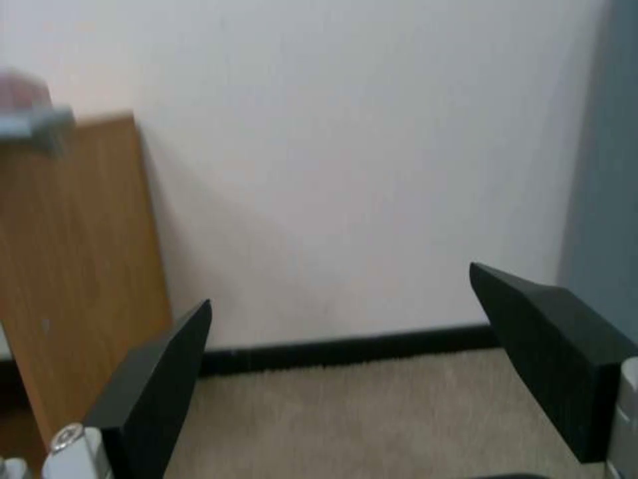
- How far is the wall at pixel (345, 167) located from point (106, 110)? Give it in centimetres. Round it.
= 44
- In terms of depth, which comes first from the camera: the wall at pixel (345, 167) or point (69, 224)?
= point (69, 224)
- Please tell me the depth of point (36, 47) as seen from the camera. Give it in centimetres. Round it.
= 55
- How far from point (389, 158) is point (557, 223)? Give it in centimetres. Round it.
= 37
